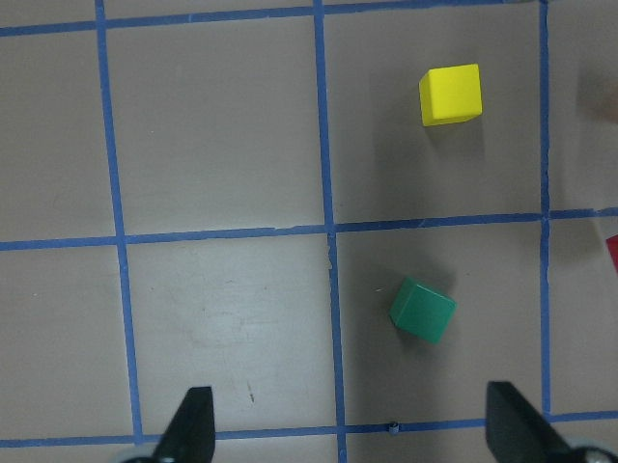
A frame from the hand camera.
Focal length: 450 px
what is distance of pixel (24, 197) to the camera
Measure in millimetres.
508 mm
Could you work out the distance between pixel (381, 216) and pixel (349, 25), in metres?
0.212 m
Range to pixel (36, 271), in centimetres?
51.5 cm
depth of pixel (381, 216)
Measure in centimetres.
50.5 cm
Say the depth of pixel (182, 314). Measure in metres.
0.518 m
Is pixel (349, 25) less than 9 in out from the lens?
No
